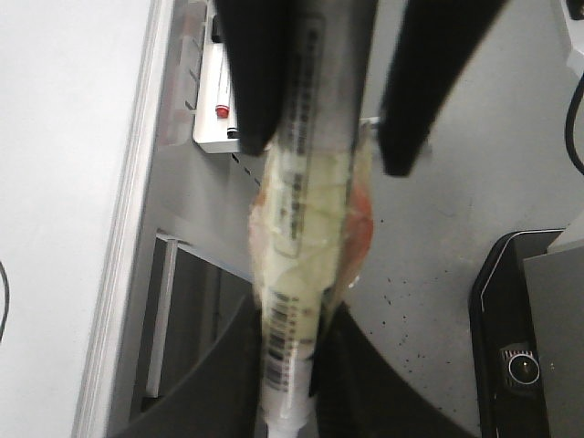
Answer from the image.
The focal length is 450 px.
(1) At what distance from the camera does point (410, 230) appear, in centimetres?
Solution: 106.6 cm
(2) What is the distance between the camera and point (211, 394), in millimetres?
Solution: 70 mm
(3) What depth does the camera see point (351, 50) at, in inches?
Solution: 2.9 in
